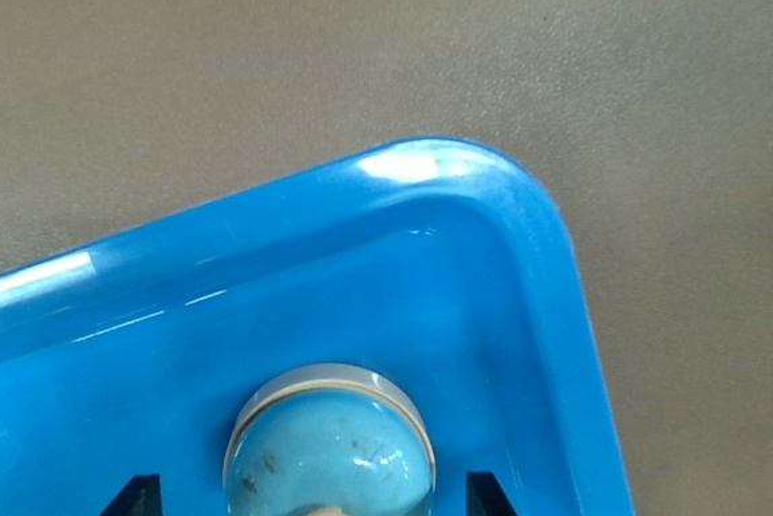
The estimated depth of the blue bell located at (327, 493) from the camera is 5 inches.
